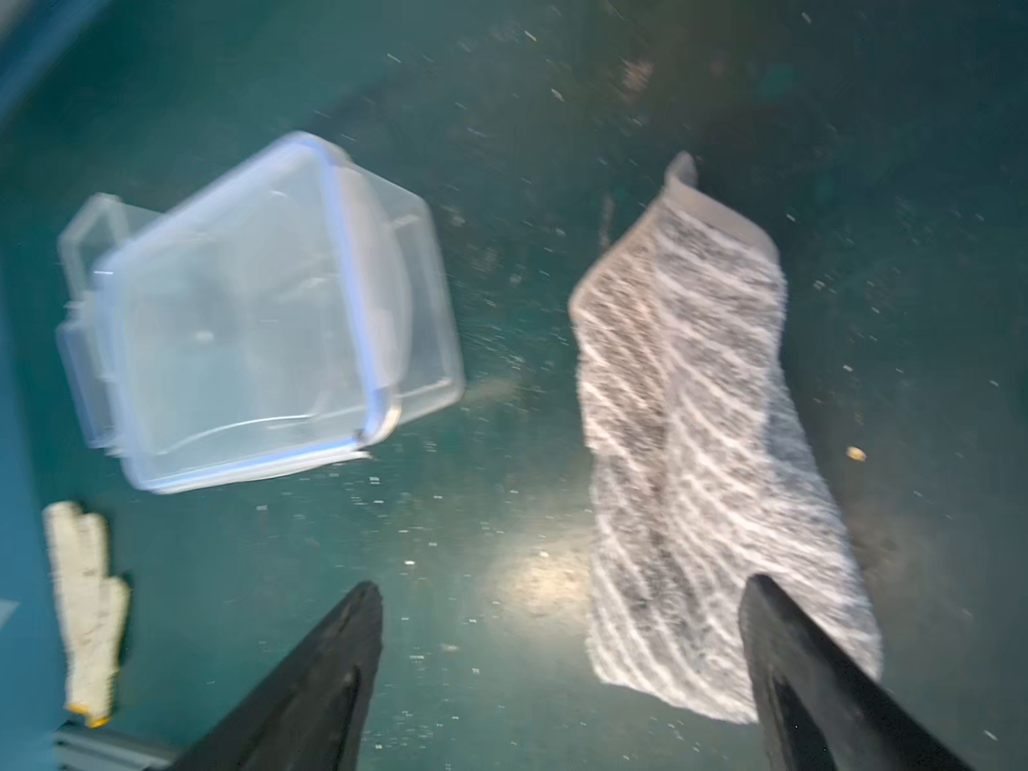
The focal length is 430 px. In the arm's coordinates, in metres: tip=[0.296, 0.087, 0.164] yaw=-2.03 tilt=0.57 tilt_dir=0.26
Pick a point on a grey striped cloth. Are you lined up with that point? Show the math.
Grey striped cloth: at (698, 434)
Spot straight below the gripper: (647, 467)
Error right in the image ≈ 0.024 m
Error up in the image ≈ 0.022 m
Image right, in the arm's axes = (cos(yaw), sin(yaw)) = (cos(-2.03), sin(-2.03)) = (-0.443, -0.896)
Image up, in the arm's axes = (-sin(yaw), cos(yaw)) = (0.896, -0.443)
Move = error right · image right + error up · image up = 0.024 · (-0.443, -0.896) + 0.022 · (0.896, -0.443) = (0.009, -0.031) m
Goal = tip + move = (0.296, 0.087) + (0.009, -0.031) = (0.305, 0.056) m
Length of the move = √(0.009² + (-0.031)²) = 0.032 m
Lined up (within 0.02 m)? 0.032 ≥ 0.02, so no
